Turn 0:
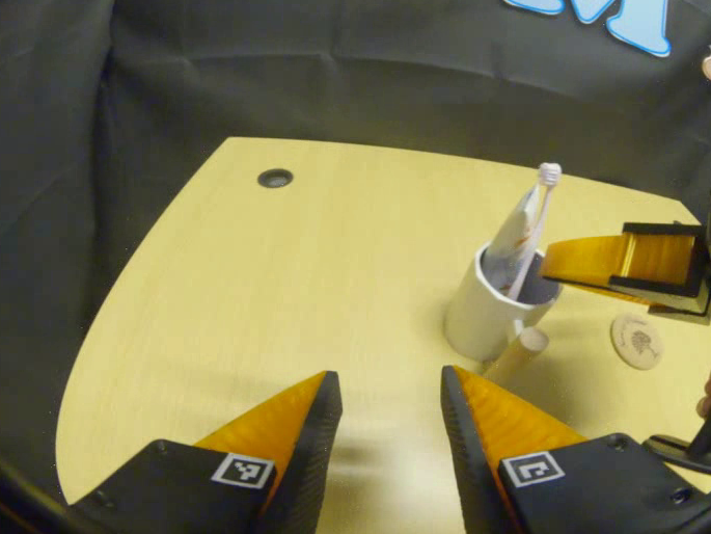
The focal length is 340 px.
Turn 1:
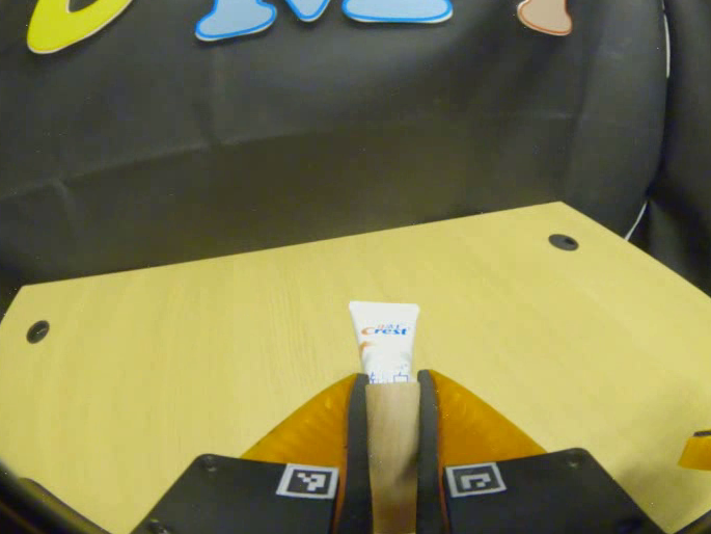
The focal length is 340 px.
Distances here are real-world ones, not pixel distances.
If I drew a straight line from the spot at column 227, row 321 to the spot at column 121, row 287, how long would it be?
249 millimetres.
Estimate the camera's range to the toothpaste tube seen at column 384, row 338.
165 millimetres.
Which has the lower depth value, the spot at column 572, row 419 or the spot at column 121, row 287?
The spot at column 572, row 419.
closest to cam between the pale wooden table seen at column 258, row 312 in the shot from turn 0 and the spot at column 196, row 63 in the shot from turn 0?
The pale wooden table seen at column 258, row 312 in the shot from turn 0.
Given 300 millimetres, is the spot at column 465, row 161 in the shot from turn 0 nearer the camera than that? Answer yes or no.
No.
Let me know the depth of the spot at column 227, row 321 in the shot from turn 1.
422 millimetres.
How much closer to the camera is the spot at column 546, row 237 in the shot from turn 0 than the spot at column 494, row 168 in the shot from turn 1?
92 millimetres.
